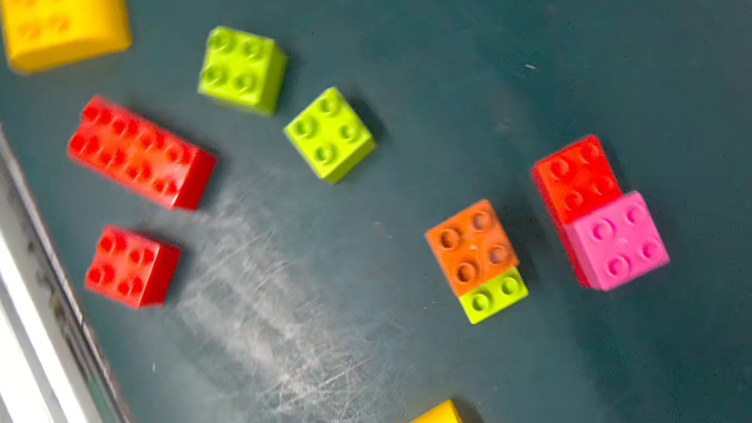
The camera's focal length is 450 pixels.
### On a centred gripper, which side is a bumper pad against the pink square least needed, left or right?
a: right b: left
b

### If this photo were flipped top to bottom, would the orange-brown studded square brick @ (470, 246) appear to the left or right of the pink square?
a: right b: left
b

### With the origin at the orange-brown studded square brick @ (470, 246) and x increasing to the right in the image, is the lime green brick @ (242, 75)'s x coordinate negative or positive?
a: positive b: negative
b

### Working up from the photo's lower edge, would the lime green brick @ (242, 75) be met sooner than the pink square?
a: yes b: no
b

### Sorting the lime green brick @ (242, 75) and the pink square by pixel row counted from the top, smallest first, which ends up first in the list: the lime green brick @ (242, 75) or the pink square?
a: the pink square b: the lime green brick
b

